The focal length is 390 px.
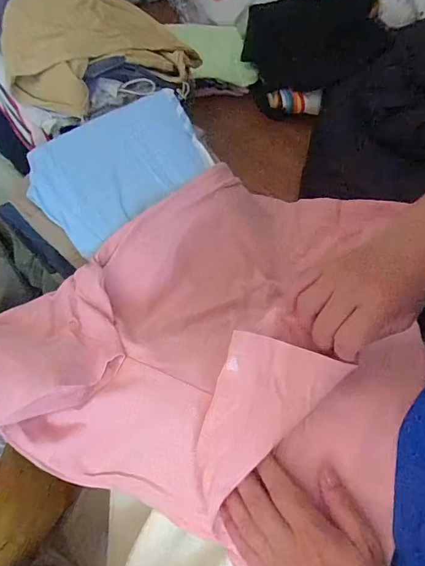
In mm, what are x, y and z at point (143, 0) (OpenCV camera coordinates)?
(-180, -736, 1015)

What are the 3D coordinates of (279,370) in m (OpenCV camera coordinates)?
(0.056, 0.073, 0.328)

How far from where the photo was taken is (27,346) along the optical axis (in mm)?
354

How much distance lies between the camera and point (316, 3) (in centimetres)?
84.8

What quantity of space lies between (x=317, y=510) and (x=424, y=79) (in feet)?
2.58

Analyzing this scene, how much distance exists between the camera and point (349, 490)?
12.24 inches

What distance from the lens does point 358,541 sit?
0.28 m

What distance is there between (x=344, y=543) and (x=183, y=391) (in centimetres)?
16.5

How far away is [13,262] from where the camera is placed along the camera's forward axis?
2.934 feet

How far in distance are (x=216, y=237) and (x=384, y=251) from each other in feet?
0.73

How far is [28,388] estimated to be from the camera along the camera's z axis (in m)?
0.34

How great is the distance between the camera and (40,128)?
0.54 m

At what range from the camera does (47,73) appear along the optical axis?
1.658 feet

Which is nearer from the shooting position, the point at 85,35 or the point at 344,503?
the point at 344,503

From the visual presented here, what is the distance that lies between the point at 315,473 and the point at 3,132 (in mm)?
694

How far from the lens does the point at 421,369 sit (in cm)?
36.7

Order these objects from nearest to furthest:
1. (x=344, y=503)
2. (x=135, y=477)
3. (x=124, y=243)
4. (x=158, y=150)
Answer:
(x=344, y=503) → (x=135, y=477) → (x=124, y=243) → (x=158, y=150)

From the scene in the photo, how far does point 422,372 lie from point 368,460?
0.10m

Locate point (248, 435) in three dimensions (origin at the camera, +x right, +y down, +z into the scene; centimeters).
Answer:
(2.9, 12.6, 32.3)

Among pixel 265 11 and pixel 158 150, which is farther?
pixel 265 11

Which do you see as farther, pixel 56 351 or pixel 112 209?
pixel 112 209

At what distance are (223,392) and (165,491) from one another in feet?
0.43

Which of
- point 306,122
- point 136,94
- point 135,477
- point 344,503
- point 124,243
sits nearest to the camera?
point 344,503
